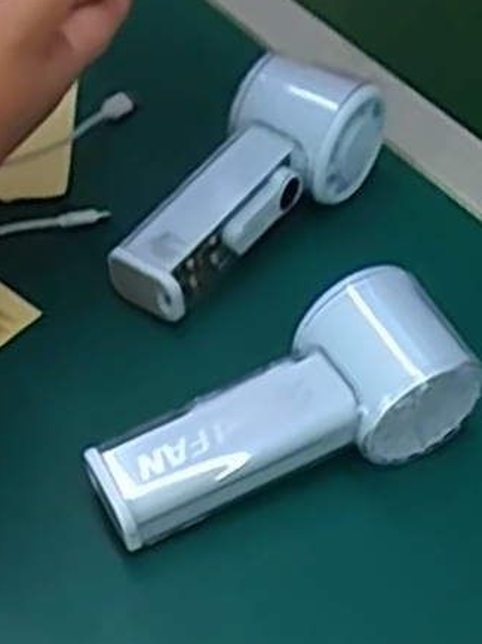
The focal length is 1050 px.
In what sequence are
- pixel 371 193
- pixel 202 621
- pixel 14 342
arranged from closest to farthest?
pixel 202 621 < pixel 14 342 < pixel 371 193

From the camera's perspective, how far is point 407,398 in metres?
0.394

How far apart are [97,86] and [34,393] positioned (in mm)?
196

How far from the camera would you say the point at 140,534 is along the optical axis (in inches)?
15.11

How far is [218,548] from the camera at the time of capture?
1.312ft

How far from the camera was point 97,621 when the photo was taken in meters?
0.377

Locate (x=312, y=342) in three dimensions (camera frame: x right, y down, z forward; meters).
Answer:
(0.028, 0.008, 0.419)

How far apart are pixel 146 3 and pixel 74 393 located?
228mm

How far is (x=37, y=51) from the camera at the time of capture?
0.421 metres

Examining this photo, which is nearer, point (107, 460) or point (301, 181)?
point (107, 460)

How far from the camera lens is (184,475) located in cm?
38.4

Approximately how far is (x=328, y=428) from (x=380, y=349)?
3.5 cm

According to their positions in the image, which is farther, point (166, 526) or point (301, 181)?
point (301, 181)

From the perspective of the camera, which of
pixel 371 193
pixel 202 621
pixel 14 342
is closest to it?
pixel 202 621

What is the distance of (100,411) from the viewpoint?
451 millimetres

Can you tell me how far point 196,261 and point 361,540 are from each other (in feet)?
0.495

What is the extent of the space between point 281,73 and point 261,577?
0.249m

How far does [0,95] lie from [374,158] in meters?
0.207

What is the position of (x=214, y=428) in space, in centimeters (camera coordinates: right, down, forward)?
(-1.0, 4.0, 39.9)

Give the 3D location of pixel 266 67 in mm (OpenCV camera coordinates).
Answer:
(11, -118, 520)

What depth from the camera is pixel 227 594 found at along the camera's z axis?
15.35 inches

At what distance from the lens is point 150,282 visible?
0.464 meters
